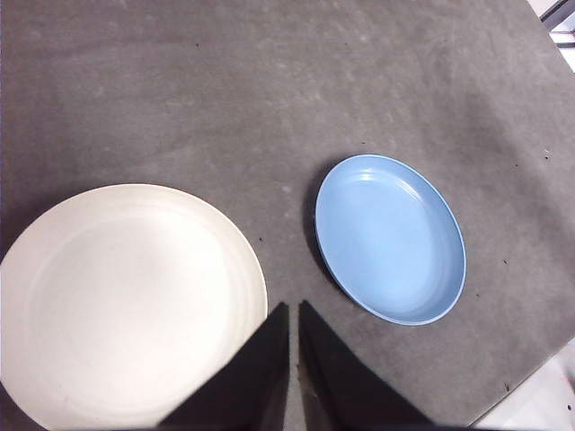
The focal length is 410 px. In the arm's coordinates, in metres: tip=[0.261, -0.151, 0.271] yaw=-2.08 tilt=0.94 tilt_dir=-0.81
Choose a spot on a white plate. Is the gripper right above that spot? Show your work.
White plate: pixel (135, 286)
Spot straight below the gripper: (176, 399)
Offset right in the image ≈ -0.047 m
Offset up in the image ≈ 0.084 m
Image right, in the arm's axes = (cos(yaw), sin(yaw)) = (cos(-2.08), sin(-2.08)) = (-0.487, -0.873)
Image up, in the arm's axes = (-sin(yaw), cos(yaw)) = (0.873, -0.487)
Move = offset right × image right + offset up × image up = -0.047 × (-0.487, -0.873) + 0.084 × (0.873, -0.487) = (0.096, 0.000) m
New position = tip + move = (0.261, -0.151) + (0.096, 0.000) = (0.357, -0.151) m
Length of the move = √(0.096² + 0.000²) = 0.096 m
Lined up (within 0.02 m)? 0.096 ≥ 0.02, so no
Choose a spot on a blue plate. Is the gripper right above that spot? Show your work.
Blue plate: pixel (390, 238)
Spot straight below the gripper: (176, 399)
Offset right in the image ≈ 0.217 m
Offset up in the image ≈ 0.177 m
Image right, in the arm's axes = (cos(yaw), sin(yaw)) = (cos(-2.08), sin(-2.08)) = (-0.487, -0.873)
Image up, in the arm's axes = (-sin(yaw), cos(yaw)) = (0.873, -0.487)
Move = offset right × image right + offset up × image up = 0.217 × (-0.487, -0.873) + 0.177 × (0.873, -0.487) = (0.049, -0.276) m
New position = tip + move = (0.261, -0.151) + (0.049, -0.276) = (0.310, -0.427) m
Length of the move = √(0.049² + (-0.276)²) = 0.280 m
Lined up (within 0.02 m)? 0.280 ≥ 0.02, so no
